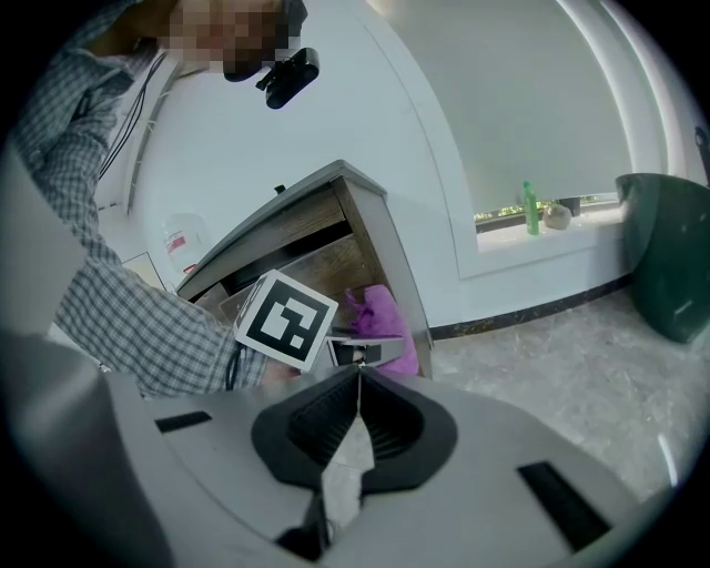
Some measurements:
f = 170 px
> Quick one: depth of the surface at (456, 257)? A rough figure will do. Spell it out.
sixty-five centimetres
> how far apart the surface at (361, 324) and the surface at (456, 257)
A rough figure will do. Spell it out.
sixty-two centimetres
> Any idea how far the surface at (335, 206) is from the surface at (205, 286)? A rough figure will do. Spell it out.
forty-six centimetres
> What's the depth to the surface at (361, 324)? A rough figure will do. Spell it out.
twenty-two centimetres
